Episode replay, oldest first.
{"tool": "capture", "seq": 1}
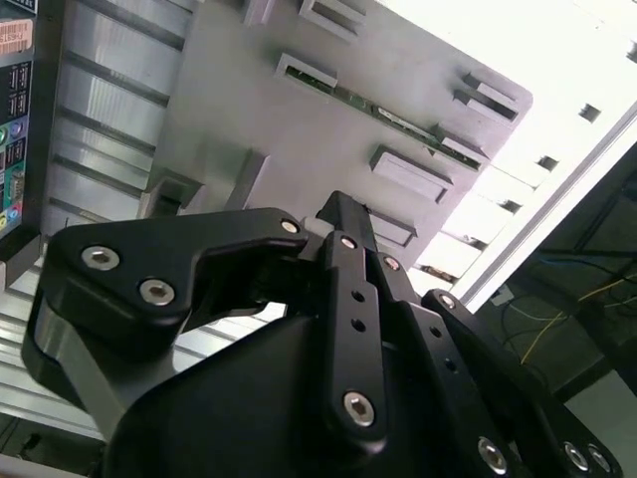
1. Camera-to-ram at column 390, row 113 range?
10.3 in
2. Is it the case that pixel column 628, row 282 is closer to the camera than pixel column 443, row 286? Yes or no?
no
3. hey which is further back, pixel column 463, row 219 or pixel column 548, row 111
pixel column 463, row 219
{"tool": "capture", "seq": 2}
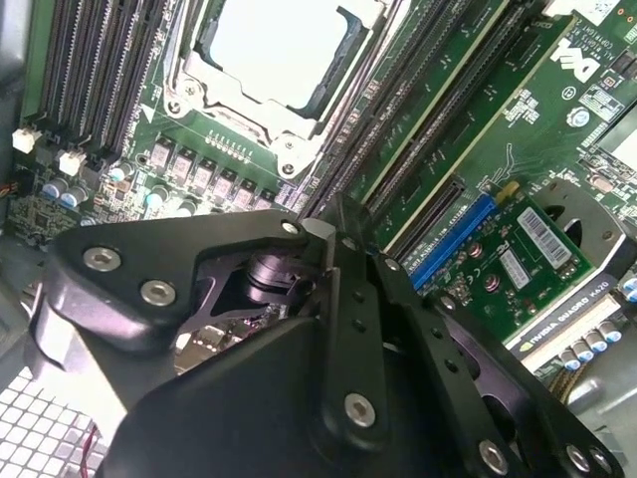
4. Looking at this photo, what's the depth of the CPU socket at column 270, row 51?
5.9 in
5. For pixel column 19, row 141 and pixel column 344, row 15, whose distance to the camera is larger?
pixel column 19, row 141
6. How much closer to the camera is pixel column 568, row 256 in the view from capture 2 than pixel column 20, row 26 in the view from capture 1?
3.6 in
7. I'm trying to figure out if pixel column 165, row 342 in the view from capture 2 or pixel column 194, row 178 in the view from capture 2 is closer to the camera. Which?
pixel column 165, row 342 in the view from capture 2
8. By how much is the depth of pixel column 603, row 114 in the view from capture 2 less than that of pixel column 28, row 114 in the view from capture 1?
3.9 in
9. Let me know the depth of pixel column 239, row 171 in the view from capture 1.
11.3 in
